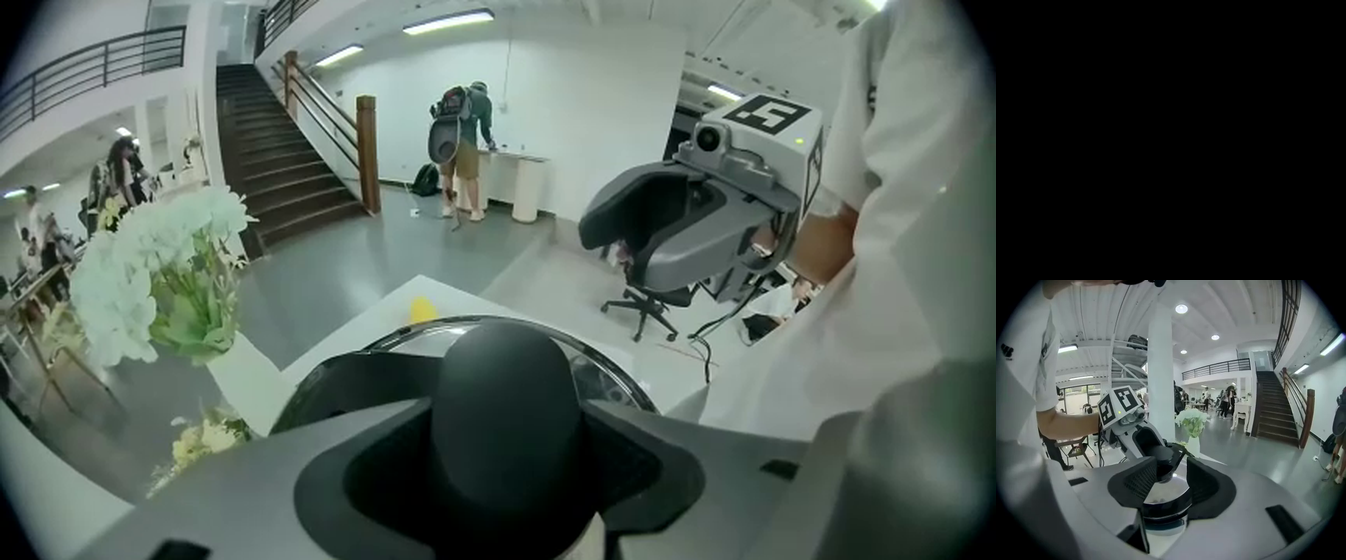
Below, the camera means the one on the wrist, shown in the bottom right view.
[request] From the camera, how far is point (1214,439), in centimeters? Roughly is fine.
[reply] 182cm
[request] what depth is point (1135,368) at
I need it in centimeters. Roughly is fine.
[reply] 101cm
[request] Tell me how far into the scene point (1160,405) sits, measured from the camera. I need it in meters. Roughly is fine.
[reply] 0.95m
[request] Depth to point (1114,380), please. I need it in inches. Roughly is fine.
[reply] 34in
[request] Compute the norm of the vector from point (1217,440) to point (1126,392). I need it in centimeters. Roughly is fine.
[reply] 207cm
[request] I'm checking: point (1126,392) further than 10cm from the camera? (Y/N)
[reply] Y
